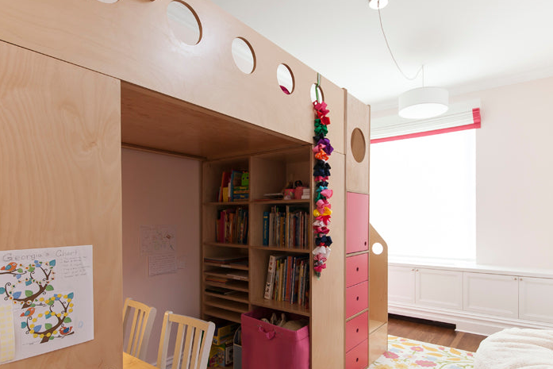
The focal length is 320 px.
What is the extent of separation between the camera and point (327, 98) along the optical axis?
2.28 metres

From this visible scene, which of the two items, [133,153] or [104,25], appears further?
[133,153]

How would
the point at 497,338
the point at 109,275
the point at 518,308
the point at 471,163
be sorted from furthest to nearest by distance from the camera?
the point at 471,163 → the point at 518,308 → the point at 497,338 → the point at 109,275

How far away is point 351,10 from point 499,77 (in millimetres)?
2195

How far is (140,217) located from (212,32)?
1650mm

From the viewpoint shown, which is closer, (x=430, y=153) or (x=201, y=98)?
(x=201, y=98)

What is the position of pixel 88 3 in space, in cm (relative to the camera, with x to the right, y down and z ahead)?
(-58, -55, 114)

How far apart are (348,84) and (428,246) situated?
2.37 m

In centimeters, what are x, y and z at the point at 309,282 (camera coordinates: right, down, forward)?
(24, 67, 207)

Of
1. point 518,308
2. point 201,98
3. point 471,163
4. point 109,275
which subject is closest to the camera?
point 109,275

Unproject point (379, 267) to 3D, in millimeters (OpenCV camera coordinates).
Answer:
(1016, 819, 2970)

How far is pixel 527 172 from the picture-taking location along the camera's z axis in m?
3.40

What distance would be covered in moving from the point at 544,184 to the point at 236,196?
327 centimetres

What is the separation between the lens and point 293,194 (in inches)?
91.7

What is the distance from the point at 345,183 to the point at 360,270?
2.39ft

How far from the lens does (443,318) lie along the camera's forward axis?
349 centimetres

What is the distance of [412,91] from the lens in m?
3.04

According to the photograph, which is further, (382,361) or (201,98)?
(382,361)

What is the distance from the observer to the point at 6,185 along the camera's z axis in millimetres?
930

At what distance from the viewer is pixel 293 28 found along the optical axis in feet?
9.38

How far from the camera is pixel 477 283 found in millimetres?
3335

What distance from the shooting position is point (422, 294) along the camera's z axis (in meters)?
3.69

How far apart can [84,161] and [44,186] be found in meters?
0.13
